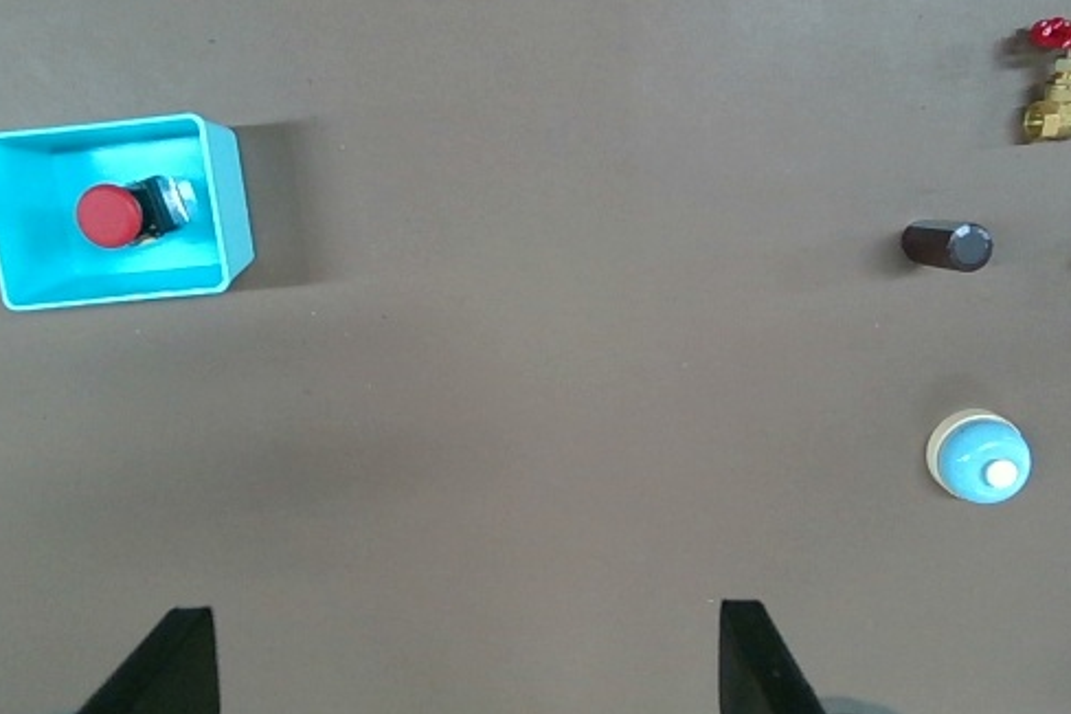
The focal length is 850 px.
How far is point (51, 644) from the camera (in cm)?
64.7
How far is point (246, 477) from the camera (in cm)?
61.8
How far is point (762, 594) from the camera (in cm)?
62.8
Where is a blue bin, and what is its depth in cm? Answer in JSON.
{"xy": [34, 176], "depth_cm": 54.9}
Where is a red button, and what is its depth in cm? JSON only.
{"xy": [108, 209], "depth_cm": 50.5}
